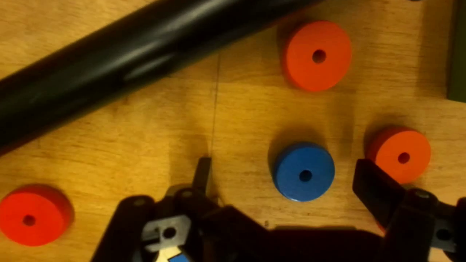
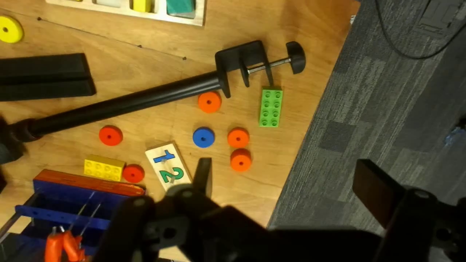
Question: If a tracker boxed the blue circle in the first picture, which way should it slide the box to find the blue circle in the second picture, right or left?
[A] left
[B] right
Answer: [A] left

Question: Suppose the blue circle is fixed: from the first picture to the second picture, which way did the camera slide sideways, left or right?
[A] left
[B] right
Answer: [B] right

